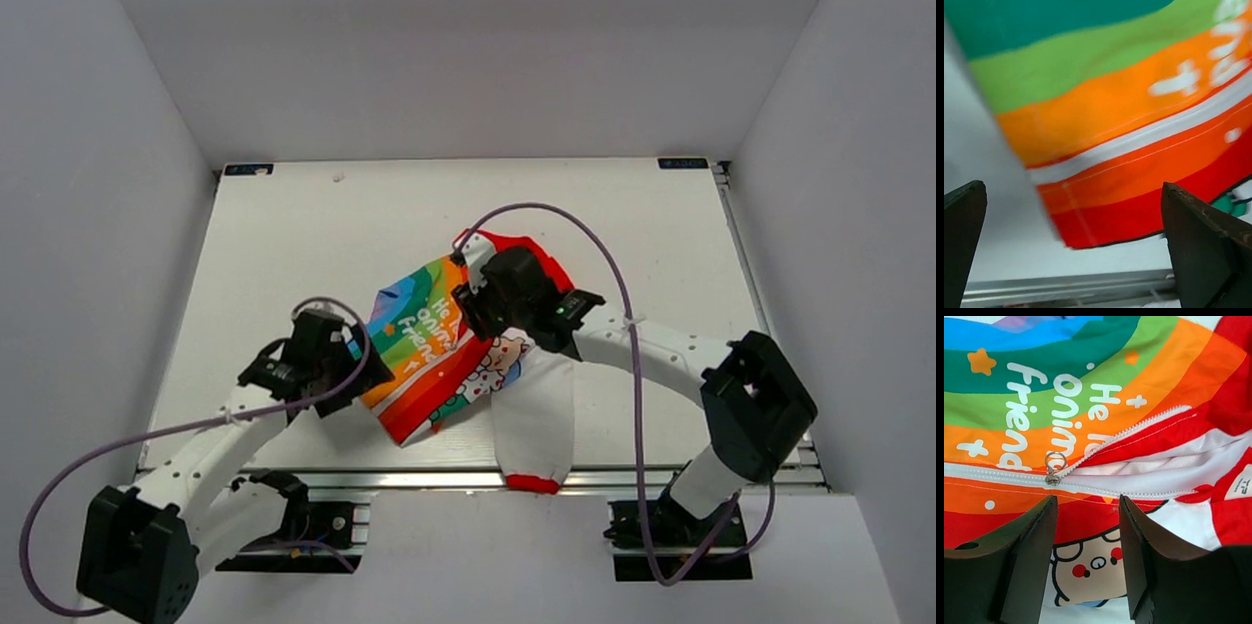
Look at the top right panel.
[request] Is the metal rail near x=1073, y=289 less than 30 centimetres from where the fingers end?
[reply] yes
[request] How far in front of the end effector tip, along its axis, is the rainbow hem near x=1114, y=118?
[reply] 5.2 centimetres
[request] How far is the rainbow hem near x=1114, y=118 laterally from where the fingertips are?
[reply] right: 2.3 centimetres
